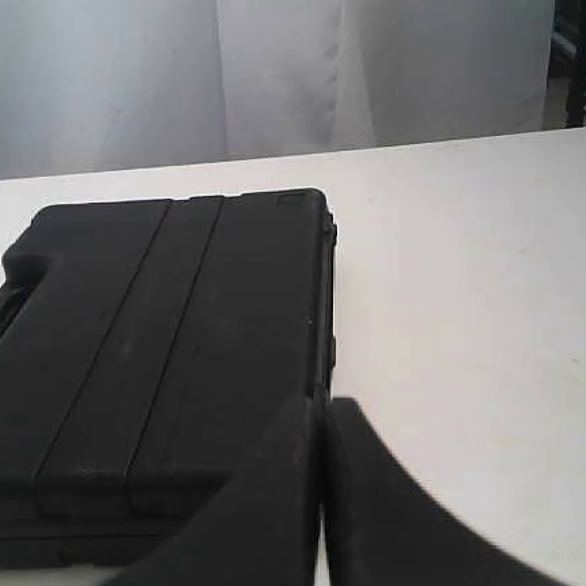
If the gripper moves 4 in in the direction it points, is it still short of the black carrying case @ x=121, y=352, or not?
yep
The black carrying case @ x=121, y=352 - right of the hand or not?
nope
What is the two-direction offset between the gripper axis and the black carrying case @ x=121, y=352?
left: 3.8 in, then down: 2.9 in
